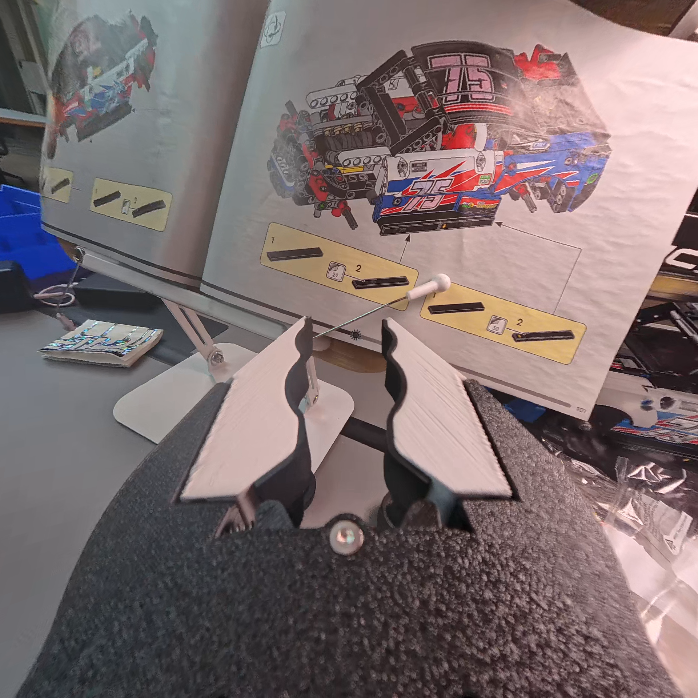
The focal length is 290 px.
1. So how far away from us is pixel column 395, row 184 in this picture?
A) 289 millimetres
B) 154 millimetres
B
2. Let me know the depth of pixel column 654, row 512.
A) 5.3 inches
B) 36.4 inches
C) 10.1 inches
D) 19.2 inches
C
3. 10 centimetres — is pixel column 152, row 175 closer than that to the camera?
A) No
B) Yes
A
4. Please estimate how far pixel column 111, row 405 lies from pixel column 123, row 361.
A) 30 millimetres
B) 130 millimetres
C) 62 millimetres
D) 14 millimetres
C
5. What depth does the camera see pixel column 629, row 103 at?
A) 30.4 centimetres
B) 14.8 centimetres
B
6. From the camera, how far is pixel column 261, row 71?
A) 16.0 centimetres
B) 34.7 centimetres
A
